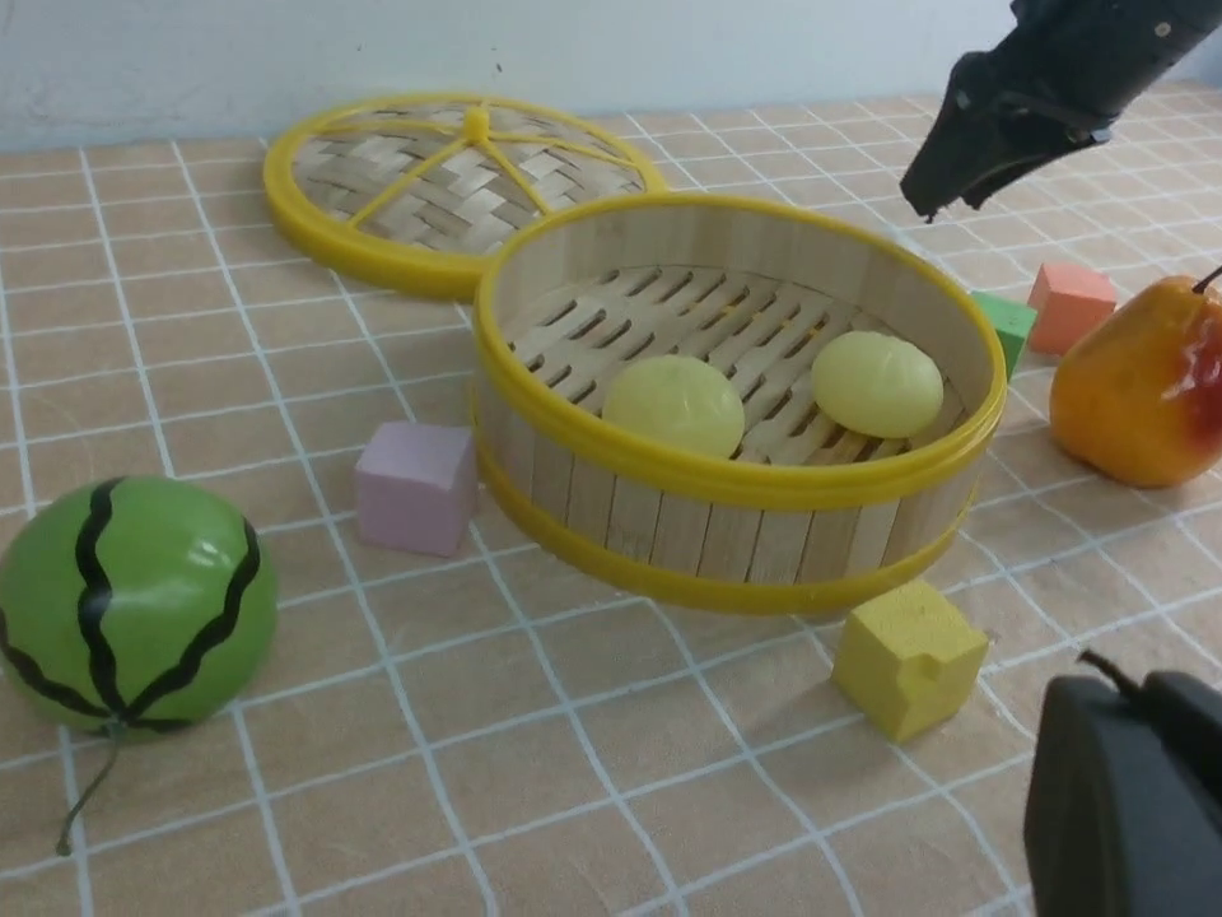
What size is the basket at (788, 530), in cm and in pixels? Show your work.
Actual size: about 19.5 cm
Edge pixels: (481, 363), (985, 447)
Apparent size = sqrt((985 - 481)^2 + (447 - 363)^2) = 511 px
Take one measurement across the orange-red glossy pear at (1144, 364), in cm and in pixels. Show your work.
Actual size: about 8.6 cm
Edge pixels: (1139, 294), (1154, 488)
Apparent size = sqrt((1154 - 1139)^2 + (488 - 294)^2) = 195 px
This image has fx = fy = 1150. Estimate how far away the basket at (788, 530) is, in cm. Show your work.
Distance = focal length * actual size / apparent size = 1150 * 19.5 / 511 = 43.9 cm
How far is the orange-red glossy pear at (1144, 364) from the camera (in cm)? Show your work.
Distance = focal length * actual size / apparent size = 1150 * 8.6 / 195 = 50.7 cm
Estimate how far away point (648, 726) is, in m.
0.39
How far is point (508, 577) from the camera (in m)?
0.43
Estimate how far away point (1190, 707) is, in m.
0.11
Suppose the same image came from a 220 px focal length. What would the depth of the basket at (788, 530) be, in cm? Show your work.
Distance = focal length * actual size / apparent size = 220 * 19.5 / 511 = 8.4 cm
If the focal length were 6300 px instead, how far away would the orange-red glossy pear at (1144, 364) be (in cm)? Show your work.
Distance = focal length * actual size / apparent size = 6300 * 8.6 / 195 = 277.8 cm
